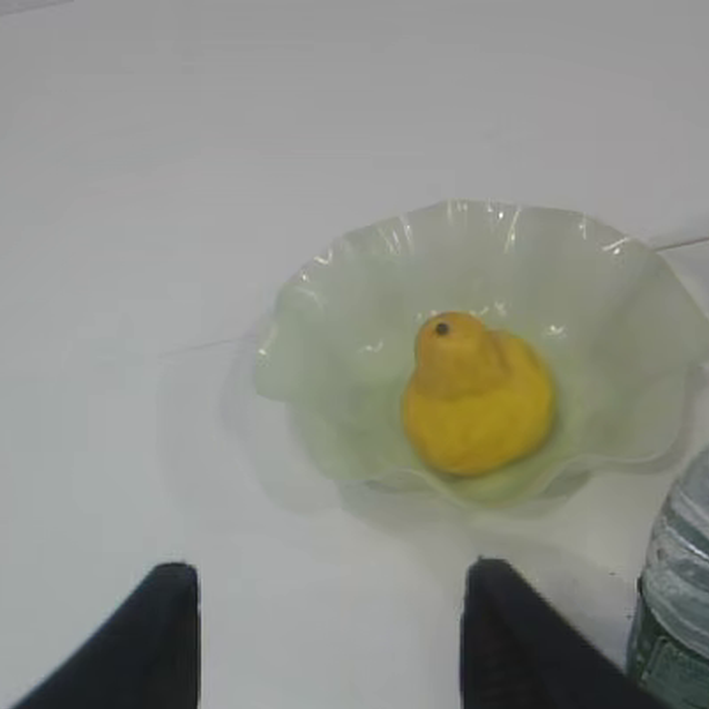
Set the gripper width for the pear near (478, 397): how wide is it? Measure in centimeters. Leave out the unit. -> 7.0
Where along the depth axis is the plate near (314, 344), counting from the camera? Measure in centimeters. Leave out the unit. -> 47.7
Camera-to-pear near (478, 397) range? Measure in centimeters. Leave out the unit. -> 39.7
